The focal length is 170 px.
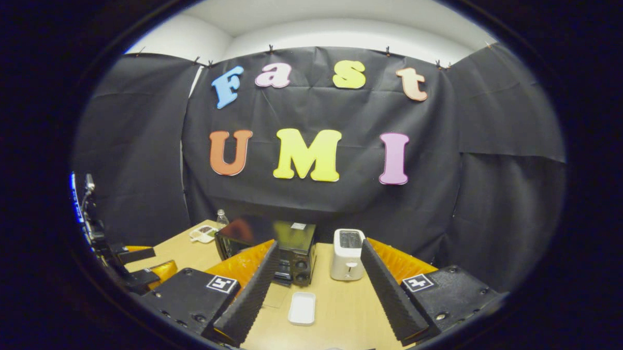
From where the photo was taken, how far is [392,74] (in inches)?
28.57

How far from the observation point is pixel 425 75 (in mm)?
675

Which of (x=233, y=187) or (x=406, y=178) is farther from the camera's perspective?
(x=233, y=187)

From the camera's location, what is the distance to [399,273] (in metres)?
0.073

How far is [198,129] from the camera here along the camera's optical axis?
2.843 ft

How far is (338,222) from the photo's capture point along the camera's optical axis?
2.686ft

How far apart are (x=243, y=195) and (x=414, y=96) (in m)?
1.198

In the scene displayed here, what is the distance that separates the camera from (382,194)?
781mm

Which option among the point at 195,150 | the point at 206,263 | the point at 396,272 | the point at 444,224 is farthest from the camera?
the point at 195,150

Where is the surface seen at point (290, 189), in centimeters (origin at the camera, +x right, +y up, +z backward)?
(-10.9, -8.6, -86.2)

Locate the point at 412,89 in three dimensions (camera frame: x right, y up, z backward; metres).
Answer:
(0.595, 0.581, -0.711)

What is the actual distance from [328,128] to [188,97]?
1077 millimetres

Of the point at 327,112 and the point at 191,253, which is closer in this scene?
the point at 191,253

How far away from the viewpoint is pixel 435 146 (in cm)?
71.7

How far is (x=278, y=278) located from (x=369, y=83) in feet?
3.739

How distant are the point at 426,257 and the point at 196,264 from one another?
1.279 meters

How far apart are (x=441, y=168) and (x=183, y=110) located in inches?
65.83

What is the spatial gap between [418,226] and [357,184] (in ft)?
1.542

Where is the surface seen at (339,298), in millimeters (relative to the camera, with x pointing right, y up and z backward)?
(88, -448, -379)

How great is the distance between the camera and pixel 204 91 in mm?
828

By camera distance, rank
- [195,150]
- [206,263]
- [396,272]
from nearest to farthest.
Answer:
[396,272] < [206,263] < [195,150]

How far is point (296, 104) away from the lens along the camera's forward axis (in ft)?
2.727
